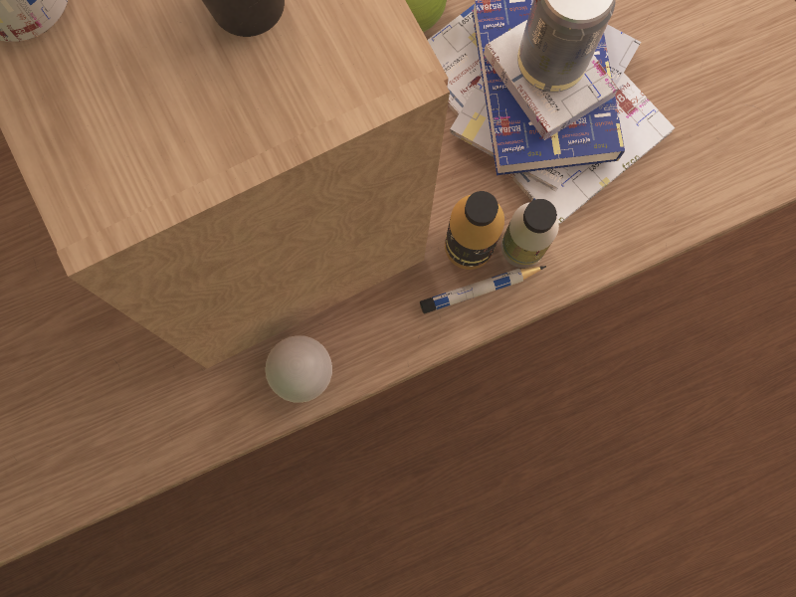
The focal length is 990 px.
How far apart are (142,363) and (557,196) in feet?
1.53

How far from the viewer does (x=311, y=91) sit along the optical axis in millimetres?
603

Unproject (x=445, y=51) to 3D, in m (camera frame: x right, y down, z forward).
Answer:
(0.051, -0.269, 1.079)

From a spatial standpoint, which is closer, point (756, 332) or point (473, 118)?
point (473, 118)

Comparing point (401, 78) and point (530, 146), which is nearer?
point (401, 78)

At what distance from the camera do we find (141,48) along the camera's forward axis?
1.991 feet

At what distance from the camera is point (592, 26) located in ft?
2.83

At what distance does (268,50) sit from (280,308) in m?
0.36

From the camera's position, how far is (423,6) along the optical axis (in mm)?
1032

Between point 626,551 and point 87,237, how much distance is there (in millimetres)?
1356

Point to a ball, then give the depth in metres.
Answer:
(298, 369), 0.957 metres

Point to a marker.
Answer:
[477, 289]

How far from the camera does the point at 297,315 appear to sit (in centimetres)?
99.5

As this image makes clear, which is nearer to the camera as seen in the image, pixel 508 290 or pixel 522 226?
pixel 522 226

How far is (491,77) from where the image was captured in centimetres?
102.6

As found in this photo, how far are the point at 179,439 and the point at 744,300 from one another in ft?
3.84

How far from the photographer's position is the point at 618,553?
1.72 metres

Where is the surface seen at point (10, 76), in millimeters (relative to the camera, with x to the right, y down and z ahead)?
(-236, -135, 603)

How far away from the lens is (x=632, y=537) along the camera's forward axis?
1.72m
